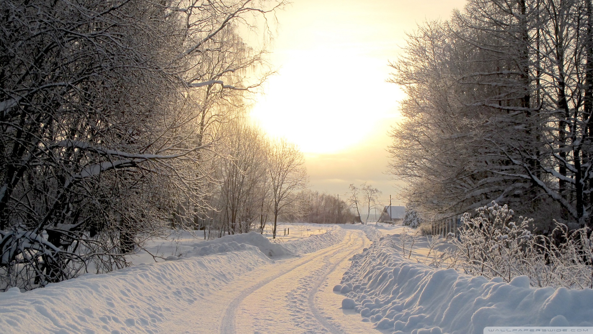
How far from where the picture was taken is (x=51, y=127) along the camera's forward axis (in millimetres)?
6555

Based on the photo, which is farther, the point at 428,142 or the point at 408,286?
the point at 428,142

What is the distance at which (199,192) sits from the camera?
33.7ft

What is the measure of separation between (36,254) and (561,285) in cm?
935

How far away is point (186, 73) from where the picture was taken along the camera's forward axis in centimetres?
1087

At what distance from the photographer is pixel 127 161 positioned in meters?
7.69

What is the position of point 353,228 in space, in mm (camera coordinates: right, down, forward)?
(9028, 9665, 55438)

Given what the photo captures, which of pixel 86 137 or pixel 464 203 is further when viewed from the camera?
pixel 464 203

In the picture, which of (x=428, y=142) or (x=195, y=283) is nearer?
(x=195, y=283)

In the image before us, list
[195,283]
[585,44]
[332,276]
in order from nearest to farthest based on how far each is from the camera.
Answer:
[195,283]
[332,276]
[585,44]

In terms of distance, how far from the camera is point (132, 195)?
8.18 metres

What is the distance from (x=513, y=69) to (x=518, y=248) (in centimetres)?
1259

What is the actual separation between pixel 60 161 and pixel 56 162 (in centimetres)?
36

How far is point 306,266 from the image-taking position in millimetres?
12766

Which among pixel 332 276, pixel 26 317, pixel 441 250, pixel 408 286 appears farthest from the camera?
pixel 441 250

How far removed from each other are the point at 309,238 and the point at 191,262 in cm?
1354

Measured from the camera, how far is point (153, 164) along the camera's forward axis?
8.16 m

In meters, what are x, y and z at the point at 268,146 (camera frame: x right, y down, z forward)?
(-2.73, -1.99, 34.50)

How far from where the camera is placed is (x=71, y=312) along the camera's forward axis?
4.92m

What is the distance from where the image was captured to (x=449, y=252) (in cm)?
1020

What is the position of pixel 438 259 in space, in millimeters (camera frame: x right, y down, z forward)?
(4306, 2797, 10617)

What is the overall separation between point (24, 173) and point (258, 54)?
381 inches

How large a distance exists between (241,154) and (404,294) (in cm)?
2091
